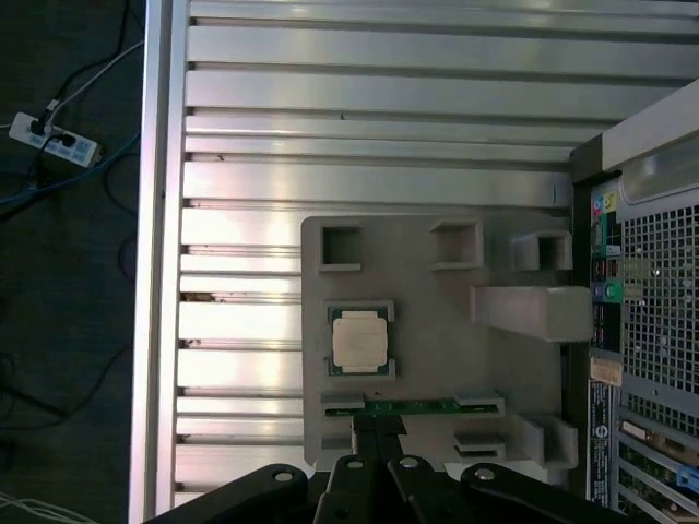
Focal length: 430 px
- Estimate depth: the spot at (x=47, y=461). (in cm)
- approx. 113.2 centimeters
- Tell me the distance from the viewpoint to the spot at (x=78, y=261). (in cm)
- approx. 113.5 centimeters
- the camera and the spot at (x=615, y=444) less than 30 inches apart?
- yes
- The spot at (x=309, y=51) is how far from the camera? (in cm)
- approx. 36.8 centimeters
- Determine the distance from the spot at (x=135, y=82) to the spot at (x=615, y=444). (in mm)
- approx. 1306 millimeters
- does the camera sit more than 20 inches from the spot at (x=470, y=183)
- no
